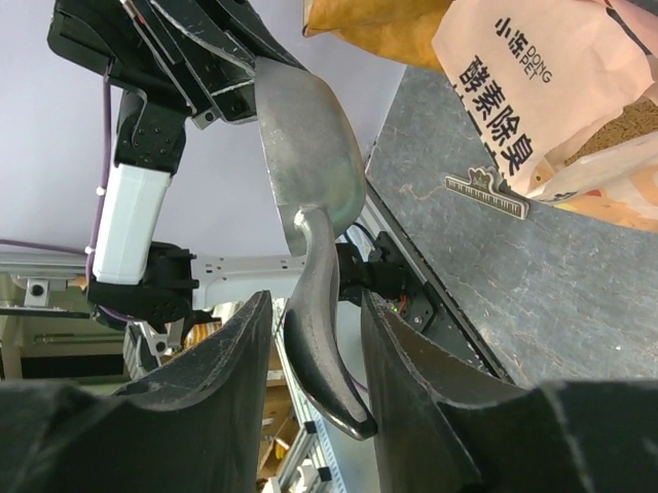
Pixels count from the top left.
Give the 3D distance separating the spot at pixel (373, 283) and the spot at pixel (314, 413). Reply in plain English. The distance is about 48.0 cm.
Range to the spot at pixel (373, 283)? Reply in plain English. Somewhere near 68.6 cm.
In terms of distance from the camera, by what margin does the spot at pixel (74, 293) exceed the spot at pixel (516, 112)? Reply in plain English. The gap is 60.1 cm.
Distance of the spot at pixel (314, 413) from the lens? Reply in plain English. Close to 102.0 cm.
